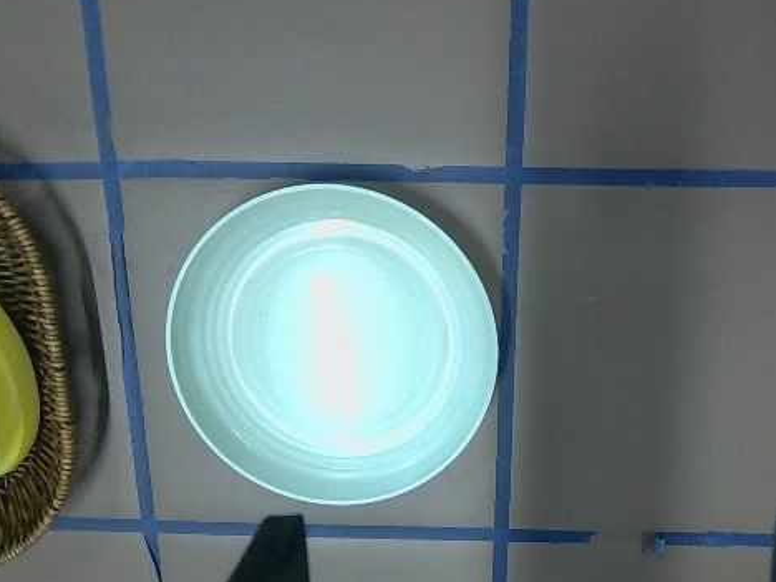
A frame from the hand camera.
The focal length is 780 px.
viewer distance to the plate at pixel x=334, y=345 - 48 cm.
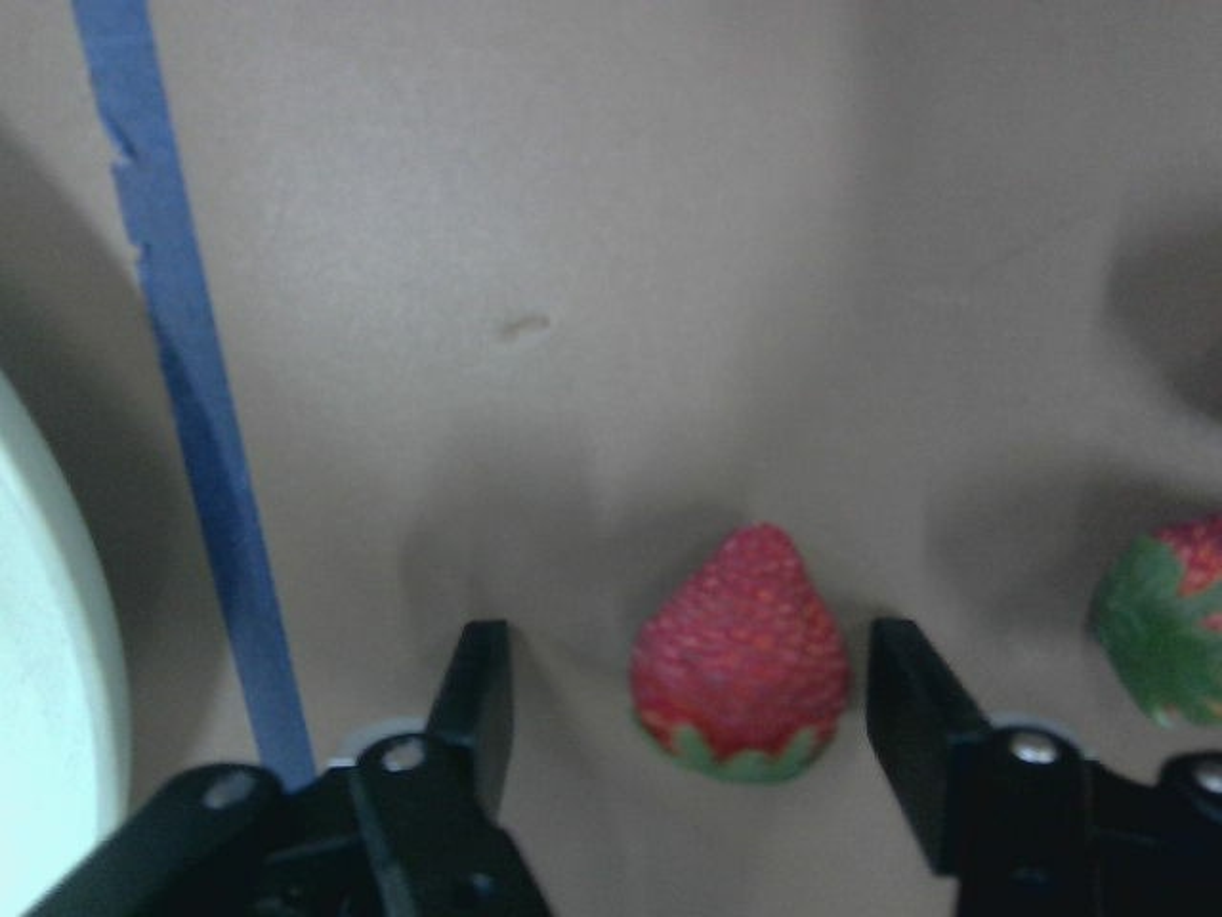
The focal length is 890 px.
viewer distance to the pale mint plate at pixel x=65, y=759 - 14 cm.
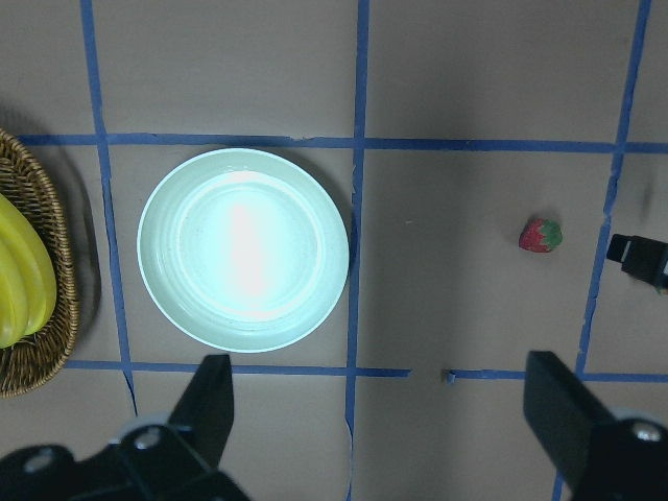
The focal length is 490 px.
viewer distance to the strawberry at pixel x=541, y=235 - 44 cm.
